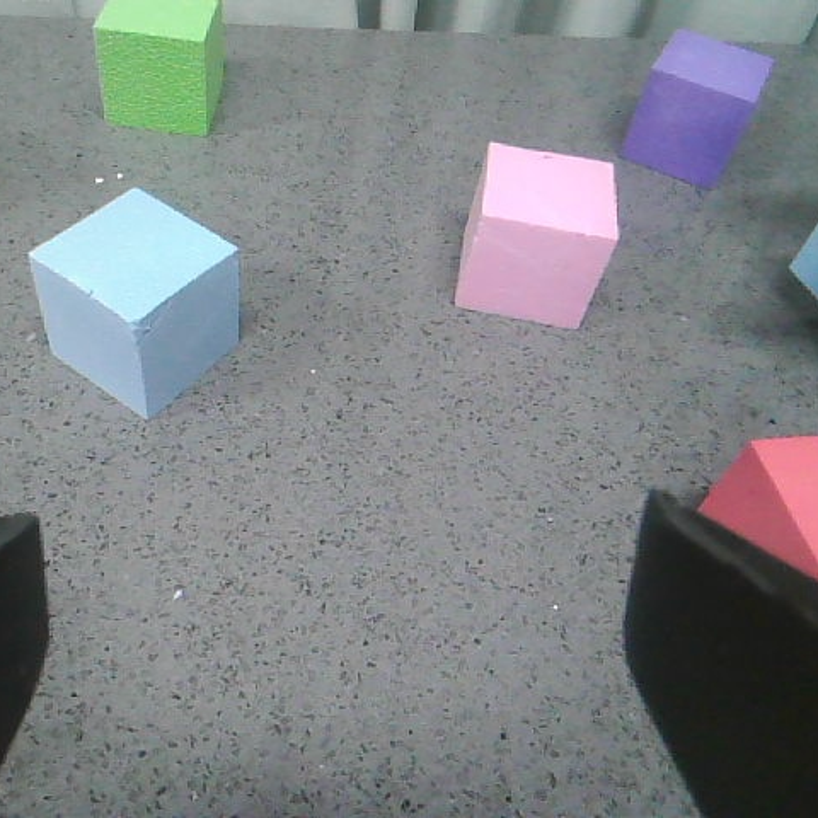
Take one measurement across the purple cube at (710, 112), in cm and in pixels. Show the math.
Actual size ≈ 5.8 cm
Opposite edges: (647, 87), (745, 126)
Apparent size = sqrt((745 - 647)^2 + (126 - 87)^2) = 105 px
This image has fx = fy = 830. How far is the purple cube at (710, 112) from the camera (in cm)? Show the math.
Depth = focal length * actual size / apparent size = 830 * 5.8 / 105 = 45.8 cm
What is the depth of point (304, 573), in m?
0.318
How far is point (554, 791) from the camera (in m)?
0.276
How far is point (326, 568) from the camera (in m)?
0.320
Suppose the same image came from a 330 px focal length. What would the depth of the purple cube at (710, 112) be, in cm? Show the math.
Depth = focal length * actual size / apparent size = 330 * 5.8 / 105 = 18.2 cm
